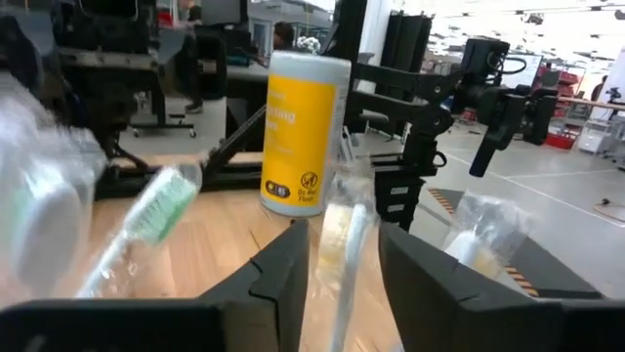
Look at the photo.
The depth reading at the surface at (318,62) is 37.7 centimetres.
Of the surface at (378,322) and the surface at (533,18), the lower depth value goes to the surface at (378,322).
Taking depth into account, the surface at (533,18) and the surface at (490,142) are 546.1 centimetres apart.
